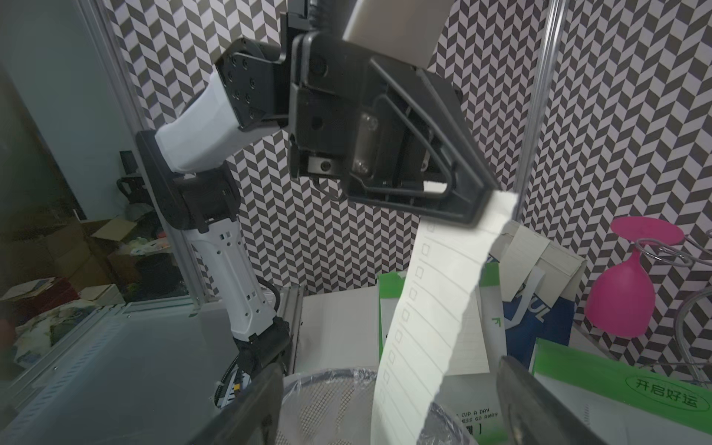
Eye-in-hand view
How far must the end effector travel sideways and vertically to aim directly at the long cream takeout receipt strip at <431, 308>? Right by 2.1 cm, then up by 1.5 cm
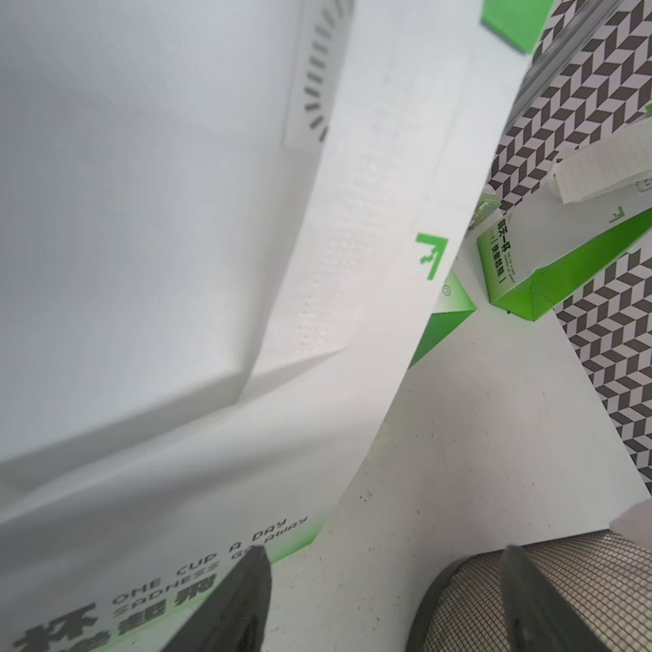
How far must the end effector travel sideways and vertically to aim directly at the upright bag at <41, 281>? Left by 5.0 cm, then up by 7.2 cm
